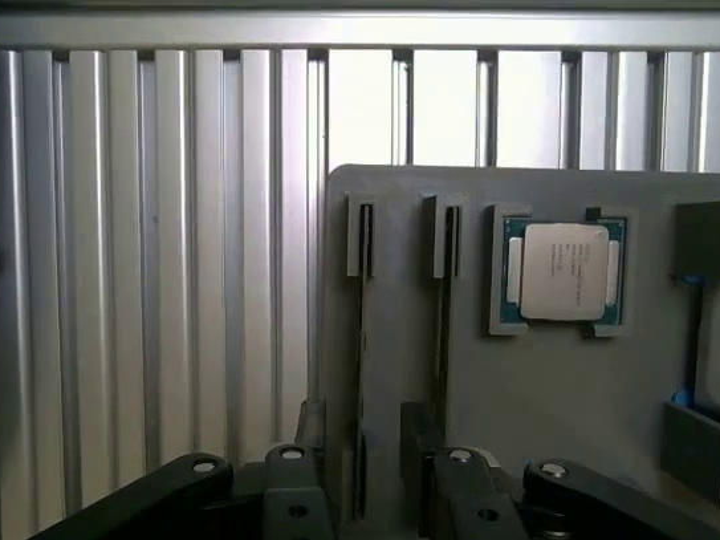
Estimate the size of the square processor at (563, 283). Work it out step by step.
Physical size ≈ 4.2 cm
Endpoints: (562, 319), (567, 223)
Size in the image = sqrt((567 - 562)^2 + (319 - 223)^2) = 96 px
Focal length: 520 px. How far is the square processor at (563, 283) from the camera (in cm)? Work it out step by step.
Distance from the camera = focal length * physical size / size in the image = 520 * 4.2 / 96 = 22.8 cm
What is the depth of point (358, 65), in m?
0.245
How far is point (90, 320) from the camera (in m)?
0.251
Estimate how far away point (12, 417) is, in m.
0.253
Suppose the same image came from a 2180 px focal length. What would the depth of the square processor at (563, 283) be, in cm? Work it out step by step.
Distance from the camera = focal length * physical size / size in the image = 2180 * 4.2 / 96 = 95.4 cm
